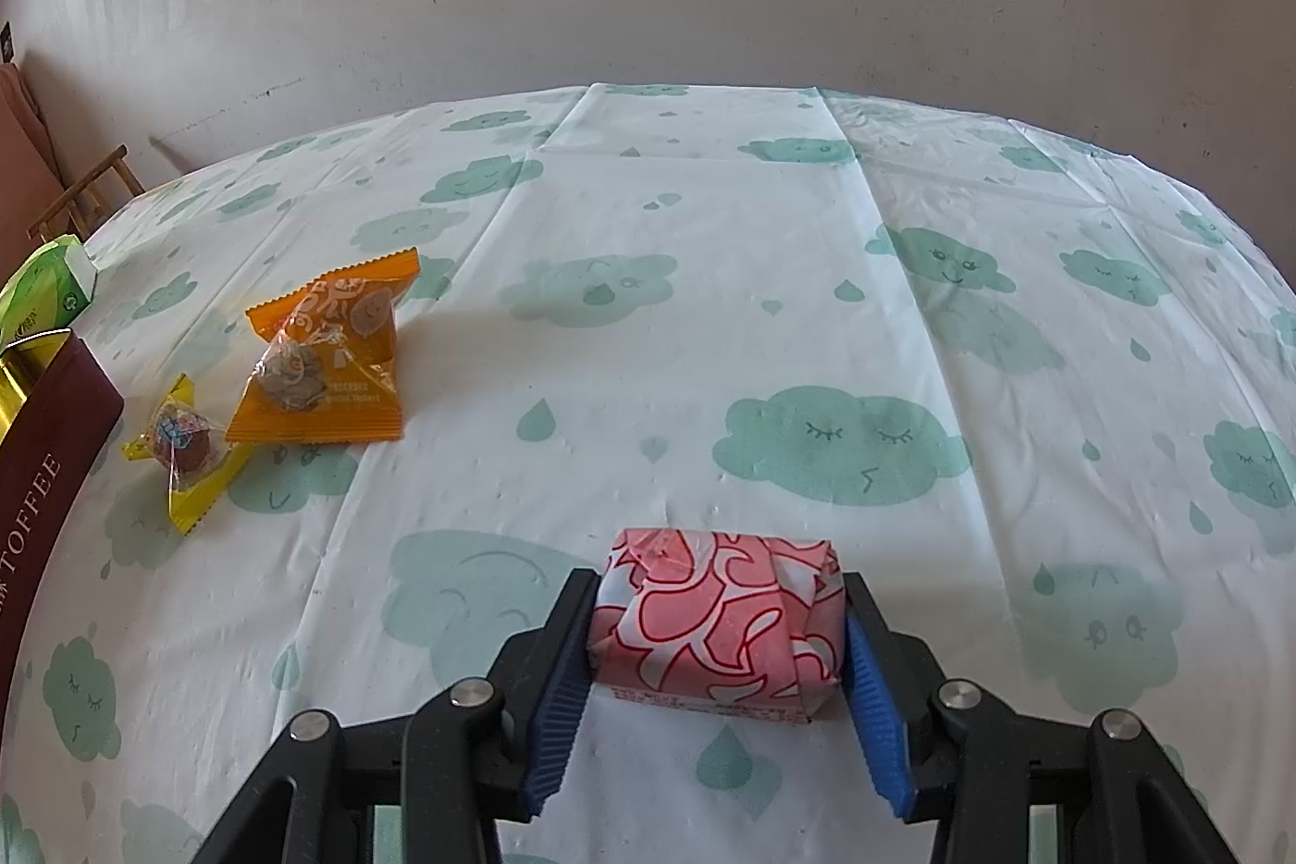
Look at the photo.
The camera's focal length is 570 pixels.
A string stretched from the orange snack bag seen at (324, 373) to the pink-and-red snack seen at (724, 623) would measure 14.3 centimeters.
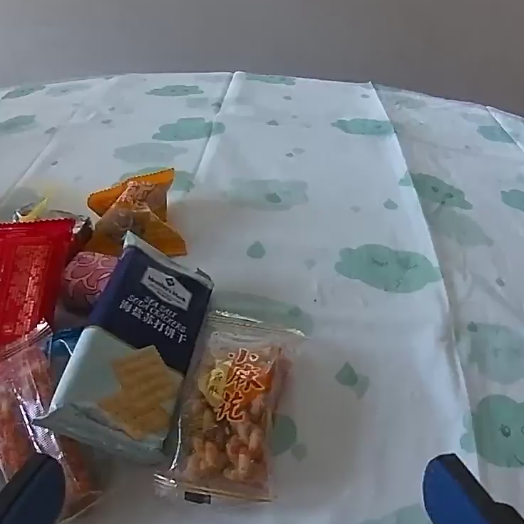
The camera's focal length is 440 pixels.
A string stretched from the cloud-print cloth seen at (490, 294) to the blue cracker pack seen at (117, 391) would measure 24.0 centimeters.
